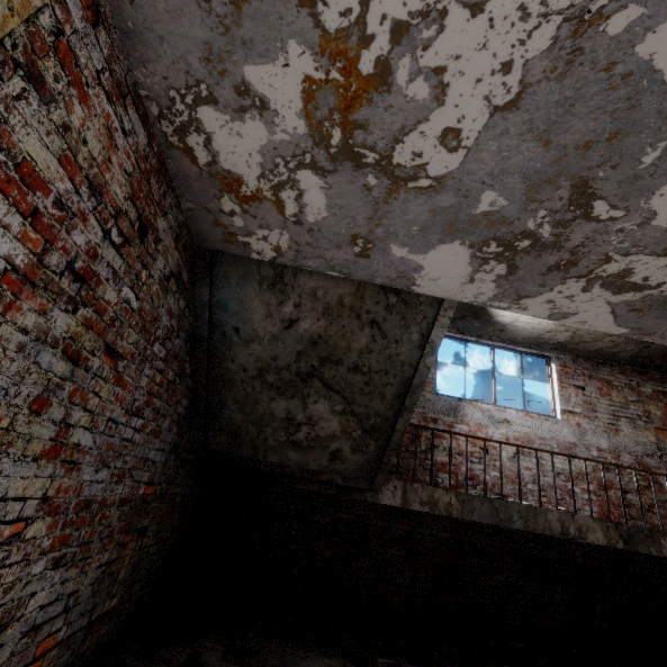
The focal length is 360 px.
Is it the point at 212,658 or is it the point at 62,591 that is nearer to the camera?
the point at 62,591

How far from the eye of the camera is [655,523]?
262 inches

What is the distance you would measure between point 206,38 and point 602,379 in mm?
9077

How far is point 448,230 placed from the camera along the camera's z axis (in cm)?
248

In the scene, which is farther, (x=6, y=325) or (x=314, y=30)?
(x=314, y=30)

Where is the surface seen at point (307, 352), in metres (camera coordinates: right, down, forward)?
(-0.27, 0.19, 3.74)

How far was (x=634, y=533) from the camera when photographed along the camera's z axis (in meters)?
4.99

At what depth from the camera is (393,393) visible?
12.9 feet

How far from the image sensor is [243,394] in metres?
4.08

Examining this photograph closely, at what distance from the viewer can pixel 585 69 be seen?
4.90 feet

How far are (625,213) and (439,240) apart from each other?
1.07m

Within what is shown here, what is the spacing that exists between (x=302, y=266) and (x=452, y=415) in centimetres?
510

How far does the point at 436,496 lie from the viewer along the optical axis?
487cm

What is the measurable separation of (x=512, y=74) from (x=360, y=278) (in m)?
1.84

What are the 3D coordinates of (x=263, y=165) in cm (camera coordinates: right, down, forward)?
(-44, -106, 224)

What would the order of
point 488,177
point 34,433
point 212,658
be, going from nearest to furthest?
point 34,433
point 488,177
point 212,658

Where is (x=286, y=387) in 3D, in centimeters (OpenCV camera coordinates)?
(-52, 59, 399)

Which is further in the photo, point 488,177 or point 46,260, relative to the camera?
point 488,177

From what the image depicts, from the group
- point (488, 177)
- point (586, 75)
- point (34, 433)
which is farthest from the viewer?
point (488, 177)

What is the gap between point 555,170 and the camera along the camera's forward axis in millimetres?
1936

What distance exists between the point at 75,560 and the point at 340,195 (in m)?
2.89

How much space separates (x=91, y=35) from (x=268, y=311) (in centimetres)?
231

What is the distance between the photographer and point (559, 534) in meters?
4.87
